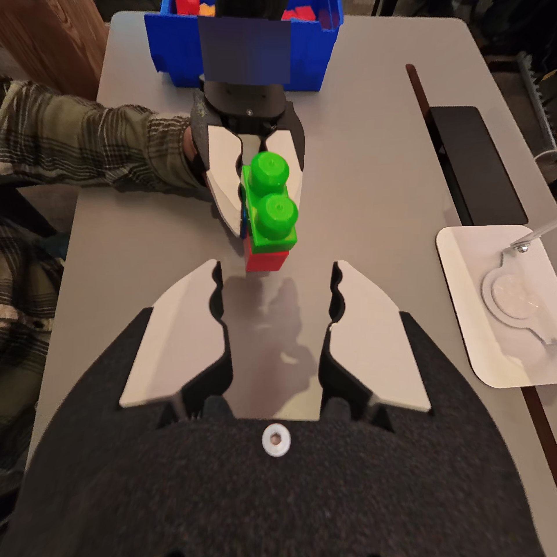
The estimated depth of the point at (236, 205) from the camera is 0.186 metres.
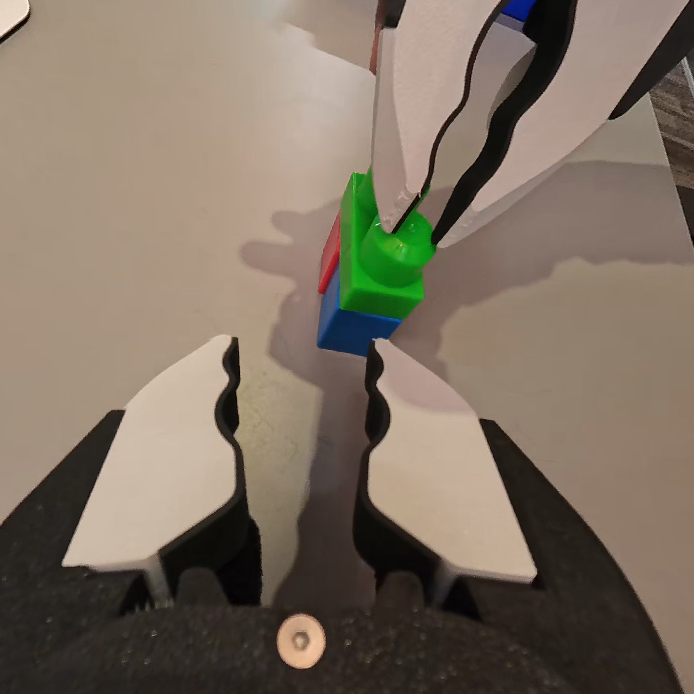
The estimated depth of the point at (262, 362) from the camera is 0.193 metres.
